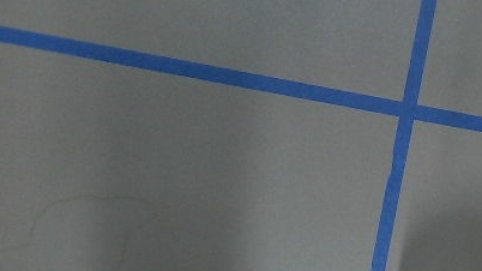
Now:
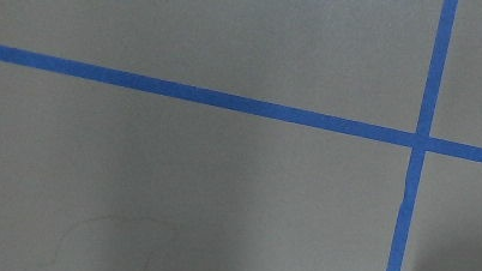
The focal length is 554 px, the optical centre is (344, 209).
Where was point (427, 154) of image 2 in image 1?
[415, 123]
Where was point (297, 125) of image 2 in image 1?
[279, 95]
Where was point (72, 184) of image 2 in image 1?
[46, 162]
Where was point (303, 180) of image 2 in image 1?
[287, 153]
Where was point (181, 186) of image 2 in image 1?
[160, 162]
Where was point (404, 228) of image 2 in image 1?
[393, 201]
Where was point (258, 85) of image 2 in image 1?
[237, 54]
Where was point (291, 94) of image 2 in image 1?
[272, 63]
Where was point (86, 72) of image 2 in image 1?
[57, 45]
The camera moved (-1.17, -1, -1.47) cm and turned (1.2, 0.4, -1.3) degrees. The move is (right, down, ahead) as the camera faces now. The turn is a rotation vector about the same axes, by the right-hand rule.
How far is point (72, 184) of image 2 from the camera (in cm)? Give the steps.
In image 1: (46, 162)
Lens distortion: small
With the camera's turn undone = (46, 162) rotated by (-1.2, -0.4, 1.3) degrees = (43, 167)
Shift in x = 43 - 72 = -29 px
Pixels from centre = 43 - 344 = -301 px
Depth = (focal length · move right - pixels from centre · move ahead) / shift = (554 · (-1.17) - (-301) · (-1.47)) / (-29) = (-648.18 - 442.47) / (-29) = -1090.65 / (-29) = 37.6 cm
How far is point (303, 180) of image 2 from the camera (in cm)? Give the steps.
In image 1: (287, 153)
Lens distortion: small
With the camera's turn undone = (287, 153) rotated by (-1.2, -0.4, 1.3) degrees = (284, 163)
Shift in x = 284 - 303 = -19 px
Pixels from centre = 284 - 344 = -60 px
Depth = (focal length · move right - pixels from centre · move ahead) / shift = (554 · (-1.17) - (-60) · (-1.47)) / (-19) = (-648.18 - 88.2) / (-19) = -736.38 / (-19) = 38.8 cm
